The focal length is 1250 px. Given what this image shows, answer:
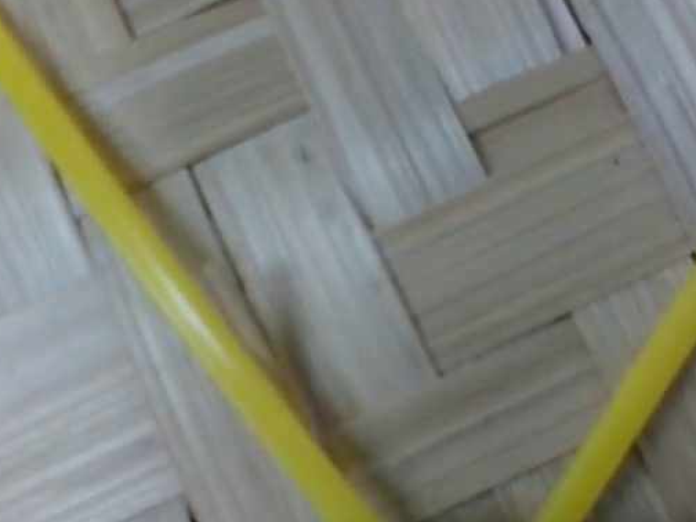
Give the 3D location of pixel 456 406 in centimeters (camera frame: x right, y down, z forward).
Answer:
(1.1, 1.5, 12.7)

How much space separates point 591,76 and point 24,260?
0.062m

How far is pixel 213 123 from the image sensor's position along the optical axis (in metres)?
0.133

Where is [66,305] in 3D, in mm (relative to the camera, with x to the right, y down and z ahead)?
(-29, 5, 133)

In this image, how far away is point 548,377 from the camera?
0.127 metres

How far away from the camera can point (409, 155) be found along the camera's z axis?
0.428 feet

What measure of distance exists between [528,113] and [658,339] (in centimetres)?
2.7

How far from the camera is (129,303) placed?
0.440 ft

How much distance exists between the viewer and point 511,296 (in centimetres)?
12.8

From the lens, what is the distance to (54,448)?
0.130m

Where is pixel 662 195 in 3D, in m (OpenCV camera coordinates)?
(0.032, -0.007, 0.128)

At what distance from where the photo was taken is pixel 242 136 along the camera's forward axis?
0.438 ft

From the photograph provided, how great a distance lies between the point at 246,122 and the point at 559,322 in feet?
0.127

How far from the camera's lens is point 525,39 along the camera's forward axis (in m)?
0.130

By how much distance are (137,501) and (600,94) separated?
6.4 cm

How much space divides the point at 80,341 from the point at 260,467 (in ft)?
0.075

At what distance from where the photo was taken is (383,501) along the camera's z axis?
0.416 ft

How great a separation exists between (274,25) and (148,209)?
2.4 centimetres
